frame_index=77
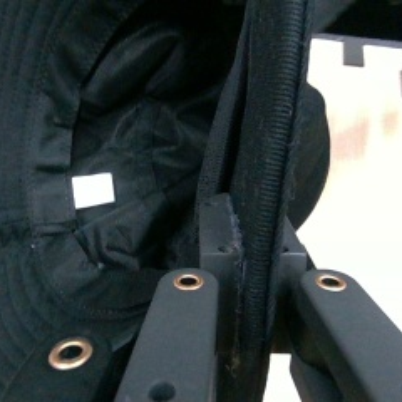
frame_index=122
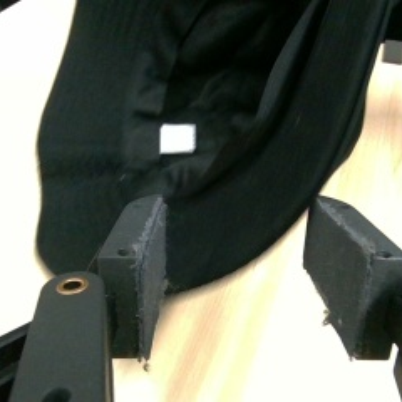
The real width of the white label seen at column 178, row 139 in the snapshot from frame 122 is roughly 2.9 centimetres.
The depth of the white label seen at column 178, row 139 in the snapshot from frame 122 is 30.2 centimetres.
